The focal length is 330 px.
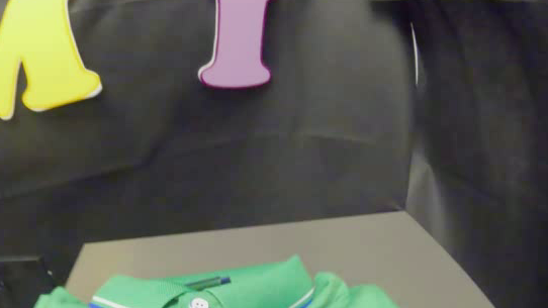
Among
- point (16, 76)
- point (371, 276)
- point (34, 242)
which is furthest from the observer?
point (34, 242)

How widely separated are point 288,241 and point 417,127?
0.47 metres

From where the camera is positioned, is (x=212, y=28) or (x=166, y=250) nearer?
(x=166, y=250)

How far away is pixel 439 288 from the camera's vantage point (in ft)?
0.89

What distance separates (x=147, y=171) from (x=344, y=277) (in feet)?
1.69

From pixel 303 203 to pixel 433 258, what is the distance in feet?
1.72

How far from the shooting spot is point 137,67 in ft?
1.86

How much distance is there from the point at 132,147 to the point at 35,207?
0.27m

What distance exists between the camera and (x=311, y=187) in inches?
31.70

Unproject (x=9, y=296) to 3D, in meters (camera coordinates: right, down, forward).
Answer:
(-0.335, 0.188, 0.284)

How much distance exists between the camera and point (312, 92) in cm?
72.4

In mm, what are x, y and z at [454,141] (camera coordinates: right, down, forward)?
(359, -57, 594)

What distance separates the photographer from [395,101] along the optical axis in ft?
2.12

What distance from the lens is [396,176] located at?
692mm

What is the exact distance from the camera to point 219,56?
0.63 meters

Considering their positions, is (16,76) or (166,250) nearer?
(166,250)

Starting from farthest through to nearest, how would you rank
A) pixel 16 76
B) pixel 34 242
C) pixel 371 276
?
pixel 34 242 > pixel 16 76 > pixel 371 276

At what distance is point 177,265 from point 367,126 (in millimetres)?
532

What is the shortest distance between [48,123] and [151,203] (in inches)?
12.00

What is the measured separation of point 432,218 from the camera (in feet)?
2.16

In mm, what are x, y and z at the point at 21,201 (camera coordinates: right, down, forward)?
(-530, 81, 555)

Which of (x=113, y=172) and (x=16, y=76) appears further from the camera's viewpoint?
(x=113, y=172)

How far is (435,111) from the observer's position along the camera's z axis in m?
0.63
